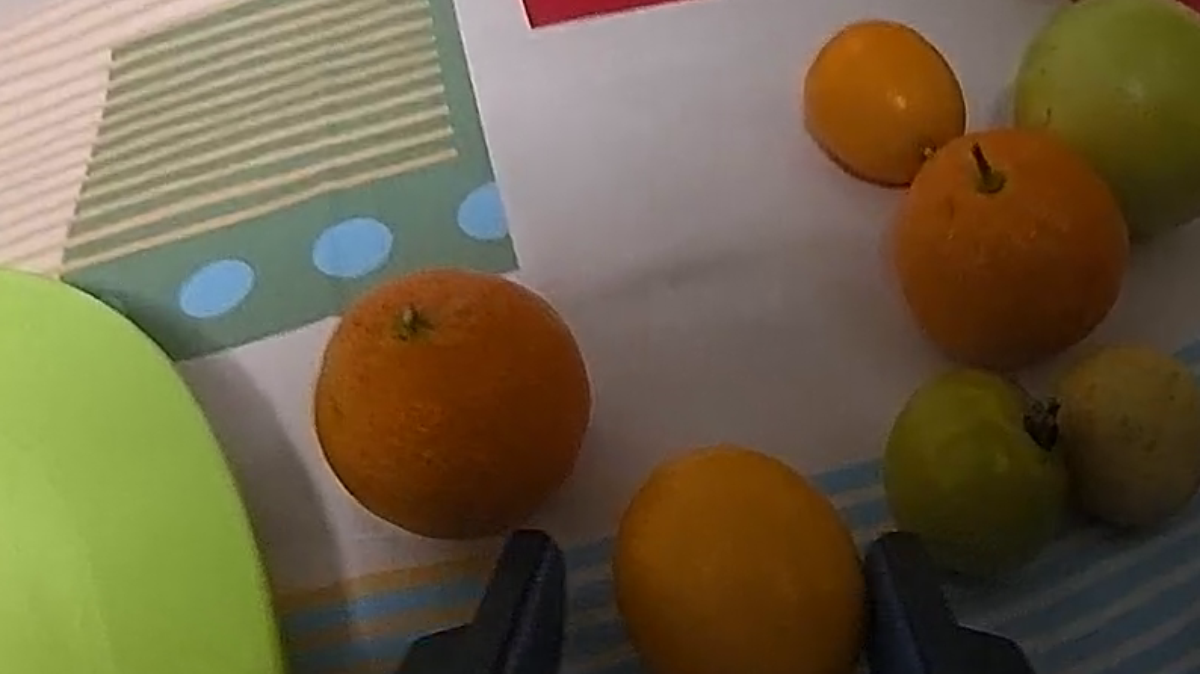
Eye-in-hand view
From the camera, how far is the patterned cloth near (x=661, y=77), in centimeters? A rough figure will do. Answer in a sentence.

The patterned cloth near (x=661, y=77) is at a depth of 22 cm.

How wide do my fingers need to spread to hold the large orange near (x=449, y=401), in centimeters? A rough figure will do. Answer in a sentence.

The large orange near (x=449, y=401) has a width of 4 cm.

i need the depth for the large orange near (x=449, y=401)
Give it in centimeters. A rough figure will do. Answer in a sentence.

The depth of the large orange near (x=449, y=401) is 12 cm.

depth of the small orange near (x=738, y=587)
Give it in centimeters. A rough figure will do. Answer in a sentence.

Looking through the camera, the small orange near (x=738, y=587) is about 11 cm away.

